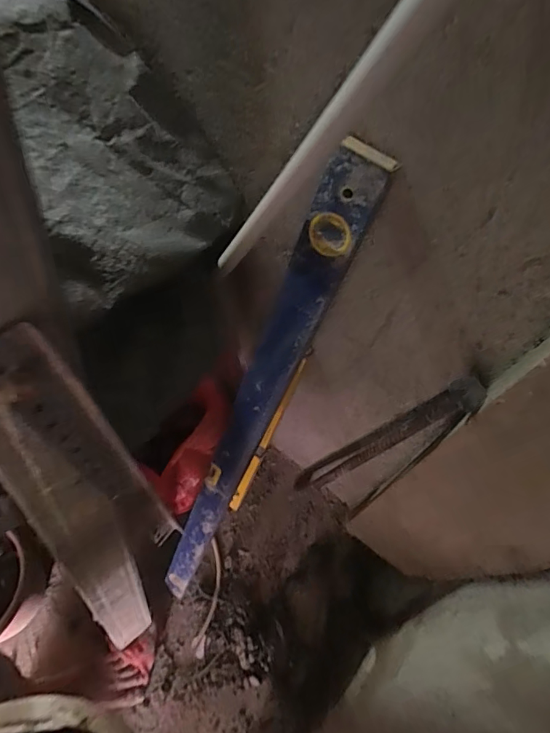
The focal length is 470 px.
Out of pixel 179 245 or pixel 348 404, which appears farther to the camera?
pixel 348 404

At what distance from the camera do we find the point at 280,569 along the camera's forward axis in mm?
1078

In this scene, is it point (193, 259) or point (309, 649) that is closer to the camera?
point (193, 259)

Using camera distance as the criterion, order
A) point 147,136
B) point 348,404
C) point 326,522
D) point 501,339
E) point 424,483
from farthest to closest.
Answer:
point 326,522 → point 348,404 → point 424,483 → point 147,136 → point 501,339

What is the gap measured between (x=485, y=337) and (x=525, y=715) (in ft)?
1.148

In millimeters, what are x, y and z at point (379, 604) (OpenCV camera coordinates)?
(228, 521, 1027)

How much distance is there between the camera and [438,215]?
372mm

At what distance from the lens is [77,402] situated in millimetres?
327

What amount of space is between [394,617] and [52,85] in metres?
1.080

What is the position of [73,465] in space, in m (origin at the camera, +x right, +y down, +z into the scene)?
(-0.162, 0.079, 0.378)

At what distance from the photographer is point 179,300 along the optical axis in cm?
52.9

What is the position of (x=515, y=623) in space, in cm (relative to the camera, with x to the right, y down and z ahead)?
(28.0, 30.0, 54.8)

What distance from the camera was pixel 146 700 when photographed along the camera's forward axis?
3.114 ft

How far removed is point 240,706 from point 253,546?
1.000 ft

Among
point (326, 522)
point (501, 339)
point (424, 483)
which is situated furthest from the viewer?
point (326, 522)

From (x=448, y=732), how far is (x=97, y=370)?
56.6 cm

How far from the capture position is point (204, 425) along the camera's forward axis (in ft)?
2.594

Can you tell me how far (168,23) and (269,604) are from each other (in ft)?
3.425

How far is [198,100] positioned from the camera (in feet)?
1.527

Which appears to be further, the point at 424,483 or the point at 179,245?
the point at 424,483

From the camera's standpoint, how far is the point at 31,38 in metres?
0.406

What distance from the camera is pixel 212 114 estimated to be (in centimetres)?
46.7

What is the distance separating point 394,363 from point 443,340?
3.85 inches
